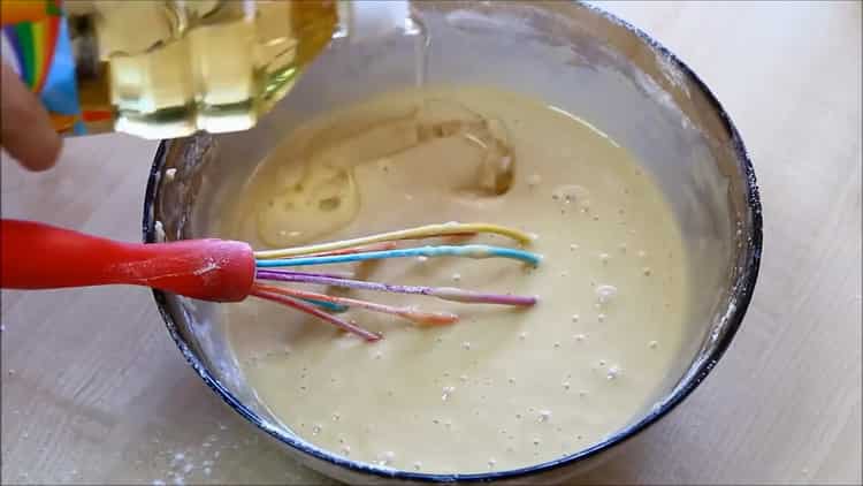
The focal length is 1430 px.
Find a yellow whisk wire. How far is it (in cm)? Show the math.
Position in the image: (399, 236)
Endpoints: (254, 252), (528, 234)
Span in pixels = √((528 - 254)² + (252 - 234)²) = 275 px
Actual span ≈ 9.8 cm
Distance = focal length × actual span / span in pixels = 1430 × 9.8 / 275 = 51.0 cm
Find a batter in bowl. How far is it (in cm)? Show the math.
Position in the image: (490, 346)
Endpoints: (214, 232), (684, 301)
Span in pixels = √((684 - 214)² + (301 - 232)²) = 475 px
Actual span ≈ 17.0 cm
Distance = focal length × actual span / span in pixels = 1430 × 17.0 / 475 = 51.2 cm
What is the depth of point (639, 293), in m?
0.51
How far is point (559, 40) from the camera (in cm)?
53.8
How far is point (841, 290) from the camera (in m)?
0.52
